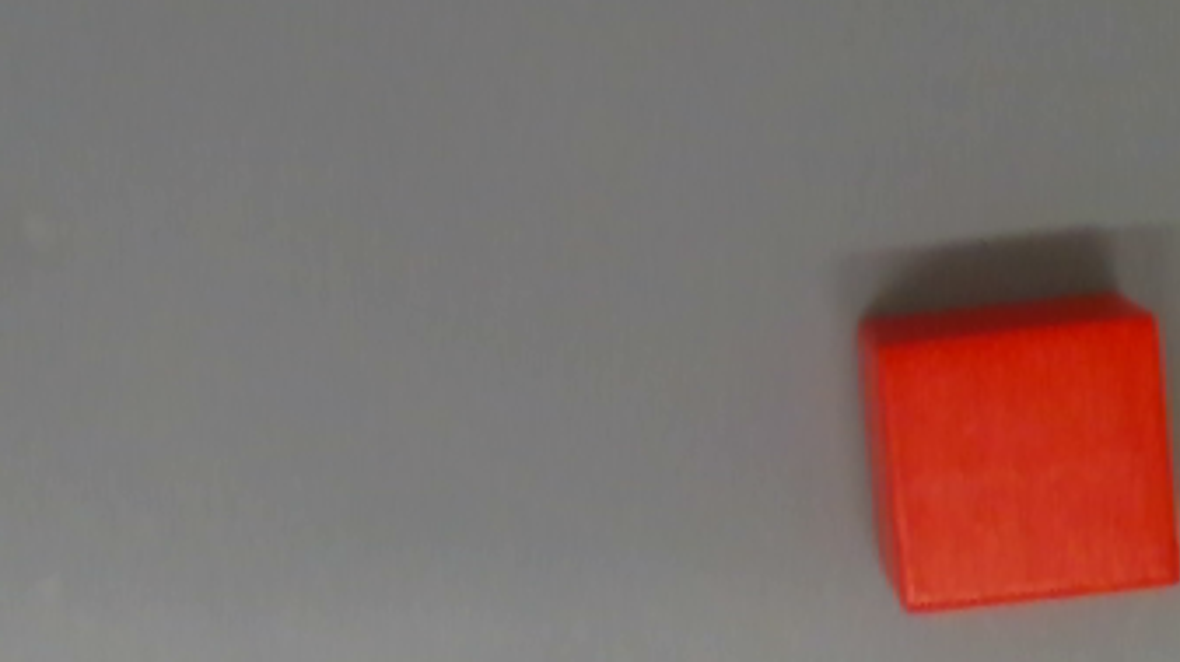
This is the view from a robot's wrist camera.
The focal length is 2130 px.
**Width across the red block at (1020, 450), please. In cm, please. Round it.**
~5 cm.

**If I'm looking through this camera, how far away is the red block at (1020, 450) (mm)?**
~340 mm.

